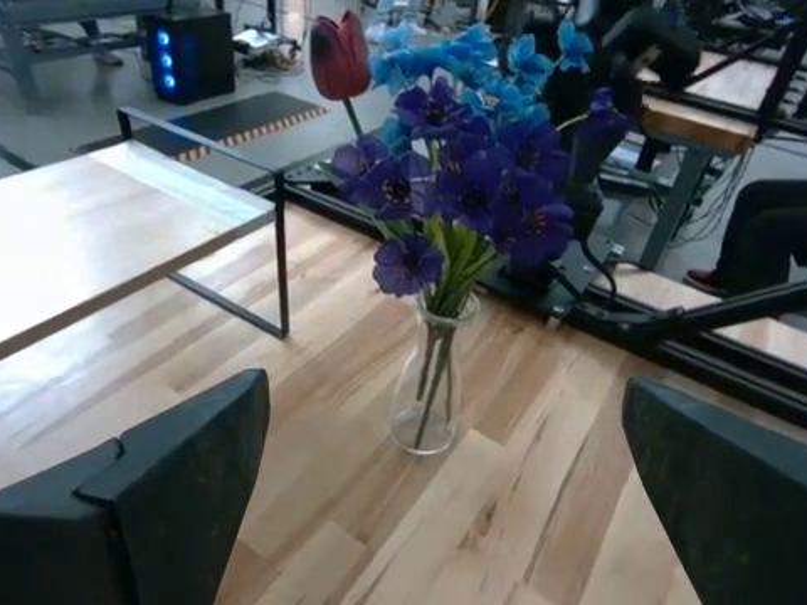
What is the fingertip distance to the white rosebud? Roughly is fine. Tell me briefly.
I don't see any white rosebud in this image.
What distance separates the dark red rosebud from the camera? Roughly is fine. Use a full sentence.
The distance from the camera to the dark red rosebud comes out to 12 in.
At which pixel can you see a vase, and how far away, in inches?
431,395, 17 in
